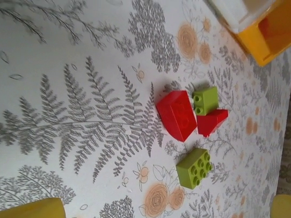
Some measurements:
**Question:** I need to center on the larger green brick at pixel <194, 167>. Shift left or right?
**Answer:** right

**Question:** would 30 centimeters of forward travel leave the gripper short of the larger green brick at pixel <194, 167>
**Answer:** no

